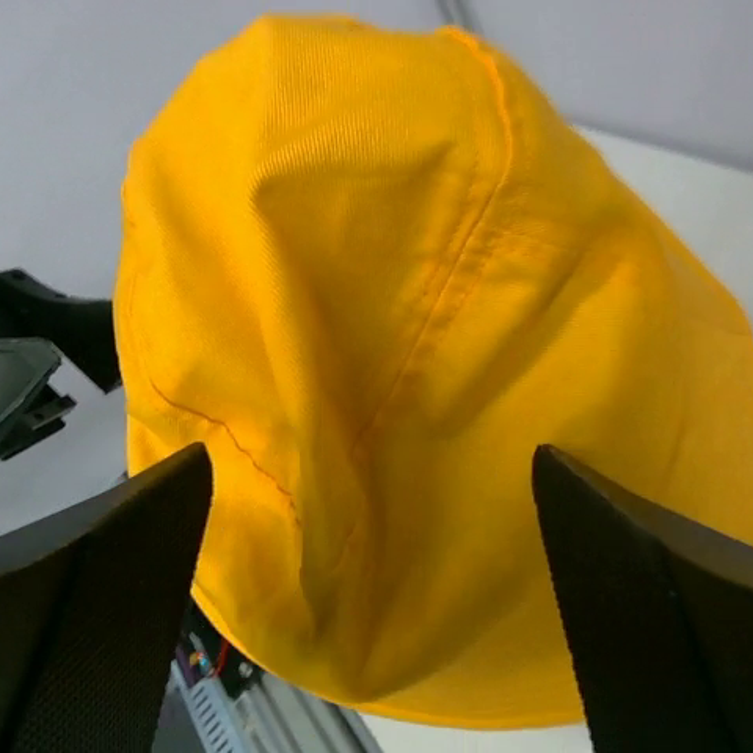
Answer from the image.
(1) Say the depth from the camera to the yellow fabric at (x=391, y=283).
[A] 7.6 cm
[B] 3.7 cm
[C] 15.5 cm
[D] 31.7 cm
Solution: C
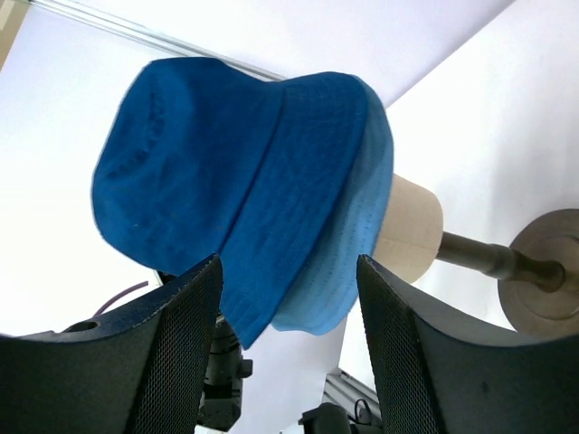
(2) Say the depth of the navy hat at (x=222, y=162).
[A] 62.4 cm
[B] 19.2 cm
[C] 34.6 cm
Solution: B
